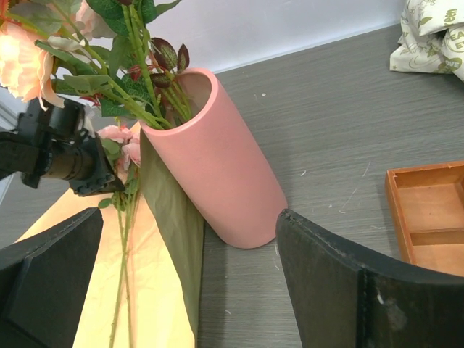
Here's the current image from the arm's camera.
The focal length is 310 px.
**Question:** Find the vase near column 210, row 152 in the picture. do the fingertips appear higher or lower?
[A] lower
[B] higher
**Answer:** A

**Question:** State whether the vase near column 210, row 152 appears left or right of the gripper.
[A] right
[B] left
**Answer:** A

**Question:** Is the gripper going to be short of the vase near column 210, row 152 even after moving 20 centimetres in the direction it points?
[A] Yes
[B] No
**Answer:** B

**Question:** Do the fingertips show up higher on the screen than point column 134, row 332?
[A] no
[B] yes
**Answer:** B

